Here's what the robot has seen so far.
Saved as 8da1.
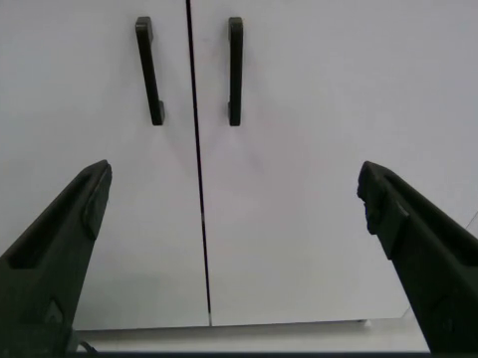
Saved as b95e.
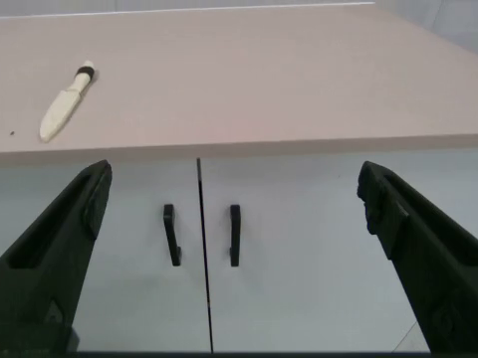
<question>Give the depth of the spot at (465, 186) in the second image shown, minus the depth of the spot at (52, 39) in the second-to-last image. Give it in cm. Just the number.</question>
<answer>11.3</answer>
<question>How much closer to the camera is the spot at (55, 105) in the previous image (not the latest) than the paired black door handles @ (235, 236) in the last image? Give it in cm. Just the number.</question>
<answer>7.6</answer>
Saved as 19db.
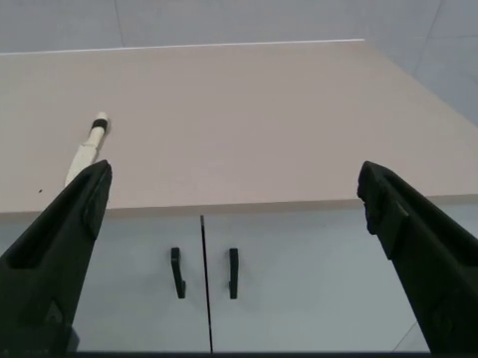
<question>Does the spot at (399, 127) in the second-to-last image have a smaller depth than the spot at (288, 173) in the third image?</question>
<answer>yes</answer>
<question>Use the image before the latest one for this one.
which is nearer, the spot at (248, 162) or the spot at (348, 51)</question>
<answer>spot at (248, 162)</answer>
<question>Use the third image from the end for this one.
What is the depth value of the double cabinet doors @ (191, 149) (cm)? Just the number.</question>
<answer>36.2</answer>
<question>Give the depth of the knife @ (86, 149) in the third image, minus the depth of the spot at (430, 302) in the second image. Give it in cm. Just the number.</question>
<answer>34.9</answer>
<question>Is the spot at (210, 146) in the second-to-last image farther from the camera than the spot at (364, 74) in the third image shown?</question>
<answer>no</answer>
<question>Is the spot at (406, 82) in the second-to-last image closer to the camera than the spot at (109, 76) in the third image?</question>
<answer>yes</answer>
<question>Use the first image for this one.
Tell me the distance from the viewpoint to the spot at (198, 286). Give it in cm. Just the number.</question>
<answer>52.2</answer>
